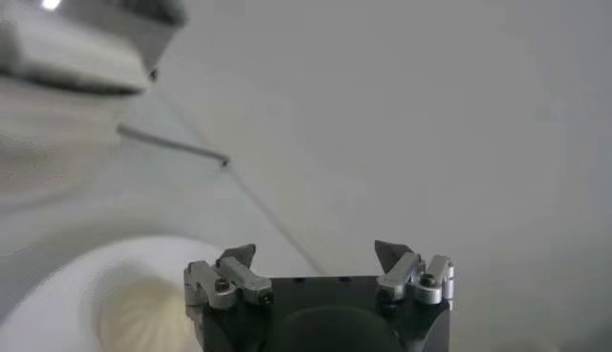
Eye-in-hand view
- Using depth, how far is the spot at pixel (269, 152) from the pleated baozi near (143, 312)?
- 359 millimetres.
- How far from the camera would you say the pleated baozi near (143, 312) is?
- 296 millimetres.
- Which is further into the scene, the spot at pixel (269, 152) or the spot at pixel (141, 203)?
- The spot at pixel (269, 152).
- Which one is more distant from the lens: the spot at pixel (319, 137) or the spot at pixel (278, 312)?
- The spot at pixel (319, 137).
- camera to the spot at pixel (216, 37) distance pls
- 607 millimetres.
